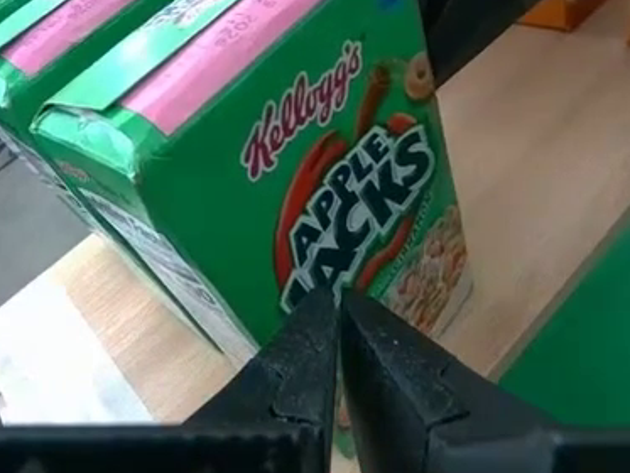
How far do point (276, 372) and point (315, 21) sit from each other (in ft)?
0.200

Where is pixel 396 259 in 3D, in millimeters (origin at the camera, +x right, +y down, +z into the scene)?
(20, 6, 139)

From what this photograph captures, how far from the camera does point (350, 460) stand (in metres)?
0.164

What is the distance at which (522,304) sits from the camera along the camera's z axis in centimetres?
17.8

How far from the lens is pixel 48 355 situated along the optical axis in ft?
0.749

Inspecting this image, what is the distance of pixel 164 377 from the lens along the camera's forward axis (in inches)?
7.98

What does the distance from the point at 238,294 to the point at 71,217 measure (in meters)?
2.061

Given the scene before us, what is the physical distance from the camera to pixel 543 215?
0.198 m

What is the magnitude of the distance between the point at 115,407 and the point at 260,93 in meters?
0.154

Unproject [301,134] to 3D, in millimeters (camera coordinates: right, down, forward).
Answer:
(-3, -19, 102)

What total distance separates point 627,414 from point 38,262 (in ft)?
6.339

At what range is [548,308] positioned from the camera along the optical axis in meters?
0.177

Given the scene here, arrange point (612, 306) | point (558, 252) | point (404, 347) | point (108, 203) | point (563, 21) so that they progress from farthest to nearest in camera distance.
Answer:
point (612, 306) → point (563, 21) → point (558, 252) → point (108, 203) → point (404, 347)

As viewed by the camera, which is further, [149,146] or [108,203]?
[108,203]

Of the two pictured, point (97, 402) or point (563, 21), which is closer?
point (97, 402)

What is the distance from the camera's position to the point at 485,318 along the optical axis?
0.587 ft

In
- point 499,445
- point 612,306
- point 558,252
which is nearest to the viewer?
point 499,445

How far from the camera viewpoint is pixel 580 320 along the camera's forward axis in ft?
1.066

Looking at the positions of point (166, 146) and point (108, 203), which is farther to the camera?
point (108, 203)

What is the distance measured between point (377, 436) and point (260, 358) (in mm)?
20

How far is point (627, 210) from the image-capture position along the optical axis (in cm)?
19.0

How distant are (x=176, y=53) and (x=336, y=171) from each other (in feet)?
0.128

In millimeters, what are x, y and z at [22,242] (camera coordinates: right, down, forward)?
(-1082, 22, 1963)
